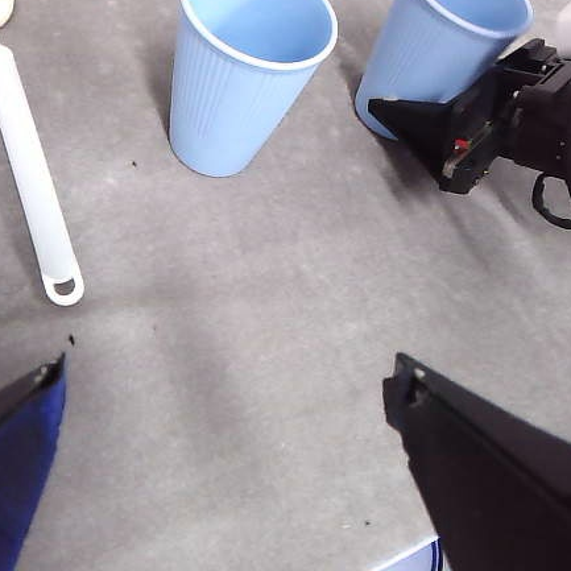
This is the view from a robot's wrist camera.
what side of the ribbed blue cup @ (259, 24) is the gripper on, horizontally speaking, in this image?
left

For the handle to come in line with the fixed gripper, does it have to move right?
Yes

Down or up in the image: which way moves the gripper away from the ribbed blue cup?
down

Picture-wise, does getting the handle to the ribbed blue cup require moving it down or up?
up

